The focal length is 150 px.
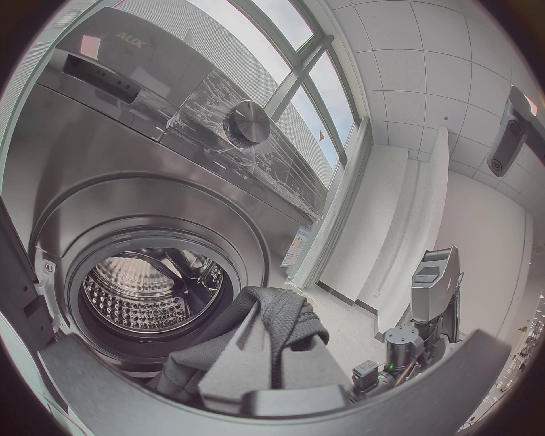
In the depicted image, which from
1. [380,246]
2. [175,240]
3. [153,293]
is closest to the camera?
[175,240]

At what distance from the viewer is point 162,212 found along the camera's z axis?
0.509 ft

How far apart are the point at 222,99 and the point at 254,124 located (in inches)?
2.07

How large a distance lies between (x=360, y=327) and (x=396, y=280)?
1010 mm

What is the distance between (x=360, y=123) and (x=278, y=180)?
267.5cm

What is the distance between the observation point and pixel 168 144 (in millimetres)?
127

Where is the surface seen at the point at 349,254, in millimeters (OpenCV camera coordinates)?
(1215, 576, 2102)

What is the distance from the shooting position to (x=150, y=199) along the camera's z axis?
0.141m

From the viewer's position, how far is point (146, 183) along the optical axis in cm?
13.1

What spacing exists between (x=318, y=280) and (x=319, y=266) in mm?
389

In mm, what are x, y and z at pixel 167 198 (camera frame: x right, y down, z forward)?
(-126, -23, 154)

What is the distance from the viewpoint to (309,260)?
1865mm

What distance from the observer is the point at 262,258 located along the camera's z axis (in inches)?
11.83

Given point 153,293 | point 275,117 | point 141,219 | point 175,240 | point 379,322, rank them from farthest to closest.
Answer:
1. point 379,322
2. point 275,117
3. point 153,293
4. point 175,240
5. point 141,219

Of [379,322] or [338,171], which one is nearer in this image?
[379,322]

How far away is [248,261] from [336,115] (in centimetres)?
210.6

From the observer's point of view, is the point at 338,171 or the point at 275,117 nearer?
the point at 275,117

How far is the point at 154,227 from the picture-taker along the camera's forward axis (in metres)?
0.152

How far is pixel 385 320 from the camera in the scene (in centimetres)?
125.3

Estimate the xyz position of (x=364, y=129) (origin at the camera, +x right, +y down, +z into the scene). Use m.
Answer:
(1.446, -1.394, 1.847)

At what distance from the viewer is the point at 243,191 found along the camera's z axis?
0.212m

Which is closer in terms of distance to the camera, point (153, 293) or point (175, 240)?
point (175, 240)

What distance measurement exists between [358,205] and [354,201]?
88mm
